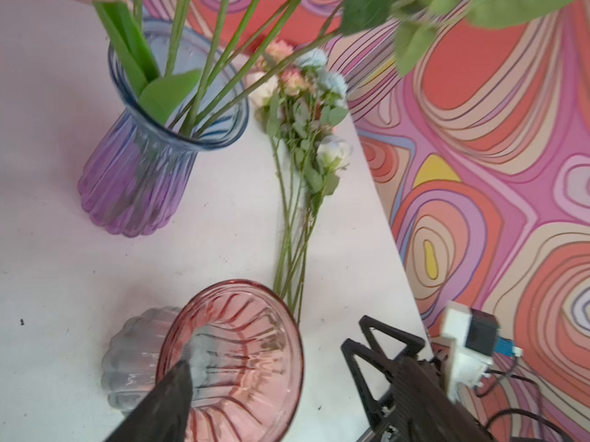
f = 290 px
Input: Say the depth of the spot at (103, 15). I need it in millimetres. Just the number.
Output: 147
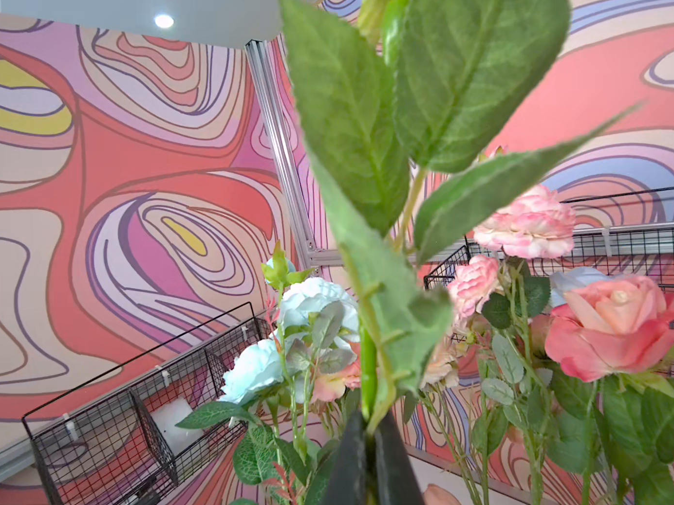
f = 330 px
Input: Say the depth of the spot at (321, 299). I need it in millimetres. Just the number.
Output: 262
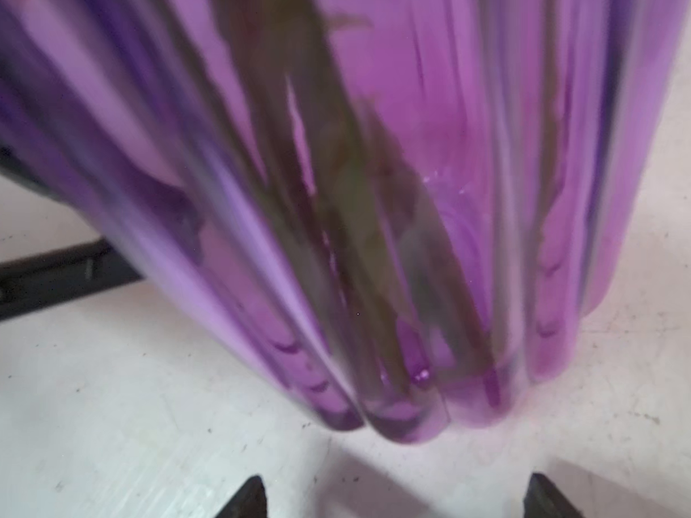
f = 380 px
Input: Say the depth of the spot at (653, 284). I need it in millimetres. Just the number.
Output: 105
